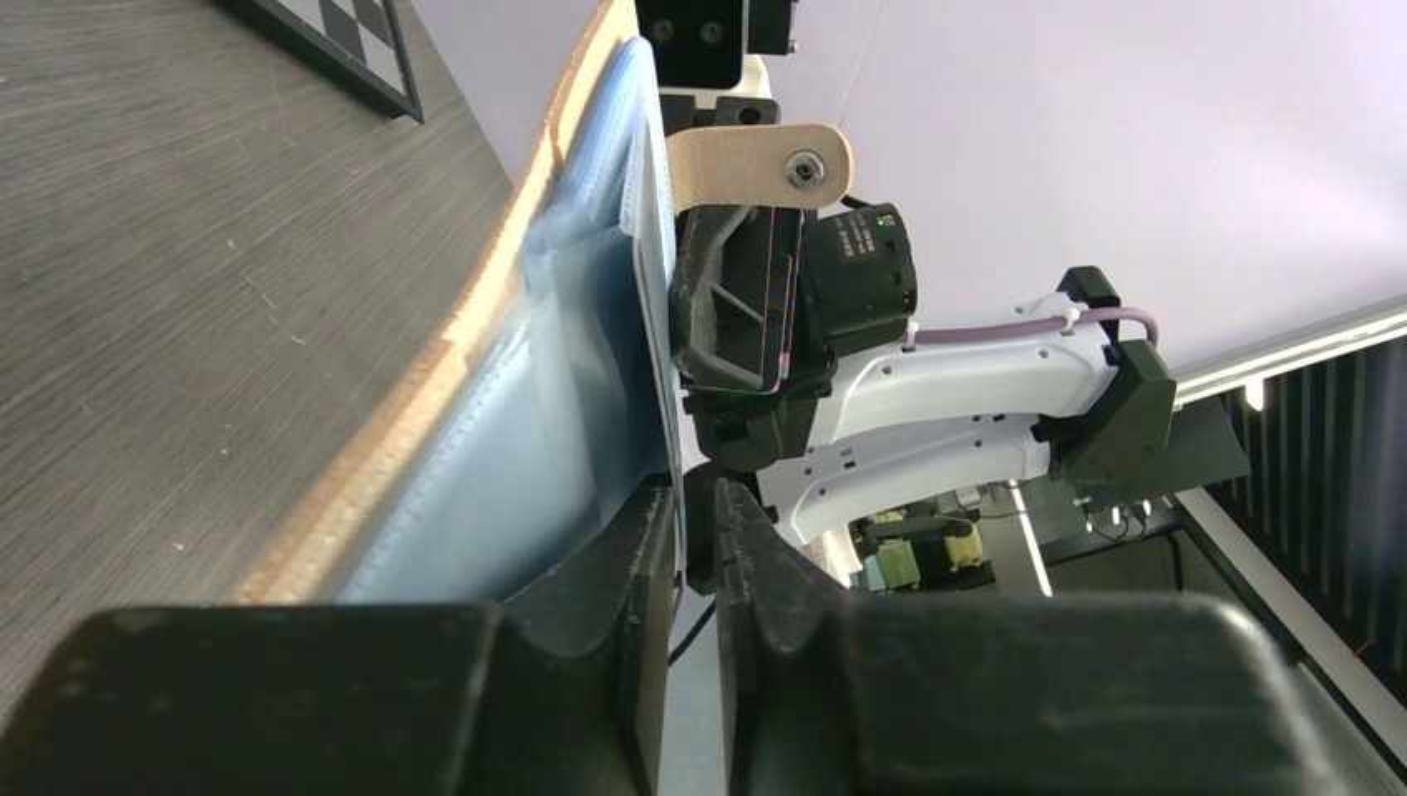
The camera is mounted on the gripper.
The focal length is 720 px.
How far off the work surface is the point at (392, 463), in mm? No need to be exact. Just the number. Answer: 202
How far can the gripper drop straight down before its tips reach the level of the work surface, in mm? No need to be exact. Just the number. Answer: 205
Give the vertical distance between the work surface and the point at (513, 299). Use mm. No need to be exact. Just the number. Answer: 211
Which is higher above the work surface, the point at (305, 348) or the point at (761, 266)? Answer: point at (761, 266)
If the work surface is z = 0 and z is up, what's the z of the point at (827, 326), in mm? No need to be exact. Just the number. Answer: 238
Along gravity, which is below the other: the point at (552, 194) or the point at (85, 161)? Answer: point at (85, 161)
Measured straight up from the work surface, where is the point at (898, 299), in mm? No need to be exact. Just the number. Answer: 273
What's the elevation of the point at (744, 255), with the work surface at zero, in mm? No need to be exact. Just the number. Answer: 223
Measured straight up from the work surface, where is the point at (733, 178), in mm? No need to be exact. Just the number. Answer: 233
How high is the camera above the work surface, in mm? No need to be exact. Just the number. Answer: 247
